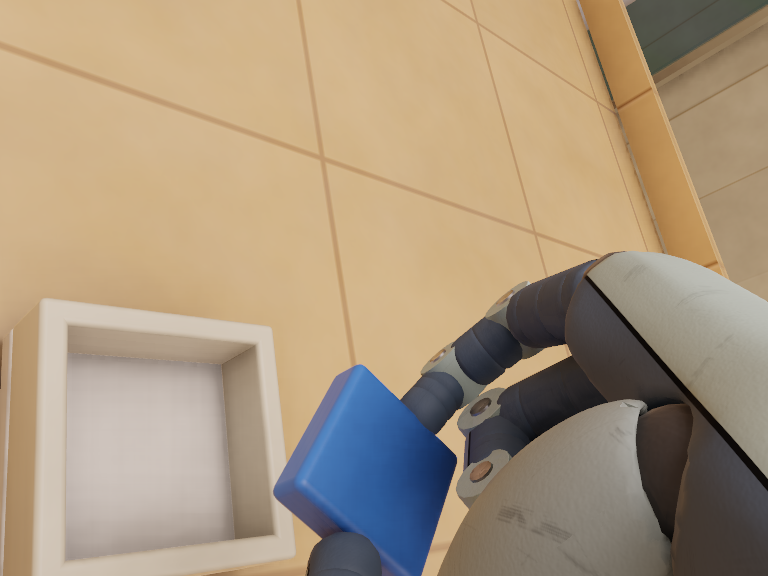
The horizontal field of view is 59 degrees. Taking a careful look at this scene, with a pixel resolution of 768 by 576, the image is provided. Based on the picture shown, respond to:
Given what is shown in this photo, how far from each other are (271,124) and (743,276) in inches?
64.57

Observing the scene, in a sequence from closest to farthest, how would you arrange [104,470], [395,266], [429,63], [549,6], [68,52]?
[104,470] → [68,52] → [395,266] → [429,63] → [549,6]

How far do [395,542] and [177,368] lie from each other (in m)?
0.136

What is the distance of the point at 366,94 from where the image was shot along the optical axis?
41.2cm

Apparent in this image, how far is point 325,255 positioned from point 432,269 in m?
0.081

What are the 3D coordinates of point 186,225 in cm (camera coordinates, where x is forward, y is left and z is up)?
(28.1, 8.2, 2.6)

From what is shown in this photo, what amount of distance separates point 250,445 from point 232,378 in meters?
0.027

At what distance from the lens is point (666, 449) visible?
7.4cm

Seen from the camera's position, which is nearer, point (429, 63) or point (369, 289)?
point (369, 289)

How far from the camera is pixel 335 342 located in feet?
1.033

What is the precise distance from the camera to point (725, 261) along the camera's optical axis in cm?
171.3

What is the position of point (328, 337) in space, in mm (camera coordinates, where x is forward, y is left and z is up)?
(313, 26, -23)

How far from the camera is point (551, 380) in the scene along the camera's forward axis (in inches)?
5.36

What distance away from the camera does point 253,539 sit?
8.24 inches

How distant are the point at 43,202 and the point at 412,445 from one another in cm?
17.3

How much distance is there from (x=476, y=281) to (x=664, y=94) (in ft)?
5.700

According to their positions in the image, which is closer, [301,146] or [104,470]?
[104,470]

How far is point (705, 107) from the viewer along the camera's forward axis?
180.8 cm

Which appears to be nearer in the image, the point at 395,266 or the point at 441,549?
the point at 441,549

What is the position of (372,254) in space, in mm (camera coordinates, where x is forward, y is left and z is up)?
(358, 6, 18)

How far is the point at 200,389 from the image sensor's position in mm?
245

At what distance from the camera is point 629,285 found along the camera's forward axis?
103mm

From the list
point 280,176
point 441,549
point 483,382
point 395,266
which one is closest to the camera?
point 483,382
